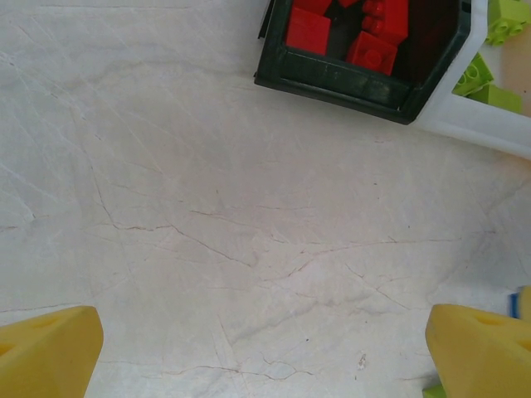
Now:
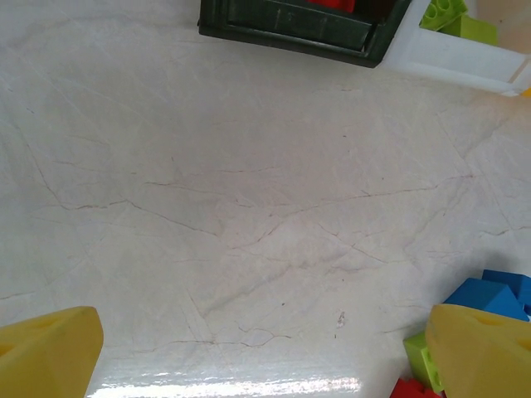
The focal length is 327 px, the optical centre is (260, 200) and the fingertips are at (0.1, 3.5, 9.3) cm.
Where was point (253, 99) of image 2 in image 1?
[294, 143]
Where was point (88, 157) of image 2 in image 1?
[142, 182]
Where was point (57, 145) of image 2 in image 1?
[117, 170]
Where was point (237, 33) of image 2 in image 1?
[287, 85]
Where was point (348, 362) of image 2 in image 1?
out of view
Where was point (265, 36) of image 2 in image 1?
[312, 90]
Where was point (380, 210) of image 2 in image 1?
[405, 257]
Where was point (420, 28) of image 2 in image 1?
[452, 94]
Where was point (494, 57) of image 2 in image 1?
[519, 124]
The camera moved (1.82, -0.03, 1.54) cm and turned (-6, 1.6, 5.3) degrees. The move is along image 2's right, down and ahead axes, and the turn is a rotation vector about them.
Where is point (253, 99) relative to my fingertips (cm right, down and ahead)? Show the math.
In image 1: (294, 143)
Lens distortion: small
With the camera's turn undone = (294, 143) rotated by (6, -1.6, -5.3) degrees = (278, 105)
Shift in x = 278 - 253 = 25 px
Pixels from centre = 278 - 260 = 18 px
Depth = (focal length * move right - pixels from centre * move ahead) / shift = (327 * 1.82 - 18 * 1.54) / 25 = (595.14 - 27.72) / 25 = 567.42 / 25 = 22.7 cm
Right of the camera = (x - centre x) * depth / focal length = (253 - 260) * 22.7 / 327 = -0.5 cm
Down from the camera = (y - centre y) * depth / focal length = (99 - 200) * 22.7 / 327 = -7.0 cm
From the fingertips = (right, down, depth) - fingertips = (-0.5, -7.0, 22.7) - (0.1, 3.5, 9.3) = (-0.6, -10.5, 13.4) cm
Between the fingers? no
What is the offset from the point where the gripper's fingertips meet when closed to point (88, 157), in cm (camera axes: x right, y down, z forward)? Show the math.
In image 1: (142, 182)
Lens distortion: small
With the camera's turn undone = (142, 182) rotated by (6, -1.6, -5.3) degrees = (128, 159)
Shift in x = 128 - 88 = 40 px
Pixels from centre = 128 - 260 = -132 px
Depth = (focal length * move right - pixels from centre * move ahead) / shift = (327 * 1.82 - (-132) * 1.54) / 40 = (595.14 - (-203.28)) / 40 = 798.42 / 40 = 20.0 cm
Right of the camera = (x - centre x) * depth / focal length = (88 - 260) * 20.0 / 327 = -10.5 cm
Down from the camera = (y - centre y) * depth / focal length = (157 - 200) * 20.0 / 327 = -2.6 cm
From the fingertips = (right, down, depth) - fingertips = (-10.5, -2.6, 20.0) - (0.1, 3.5, 9.3) = (-10.6, -6.1, 10.7) cm
Between the fingers? no
